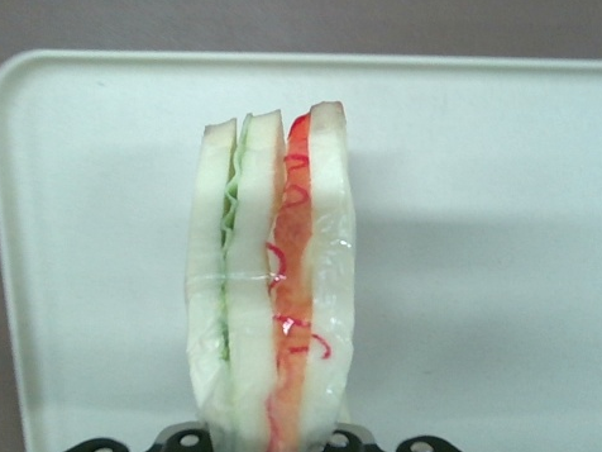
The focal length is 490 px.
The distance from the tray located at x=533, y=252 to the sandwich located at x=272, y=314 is 204 mm.
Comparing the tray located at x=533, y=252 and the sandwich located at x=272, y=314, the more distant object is the tray.
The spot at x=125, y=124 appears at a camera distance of 256 mm.
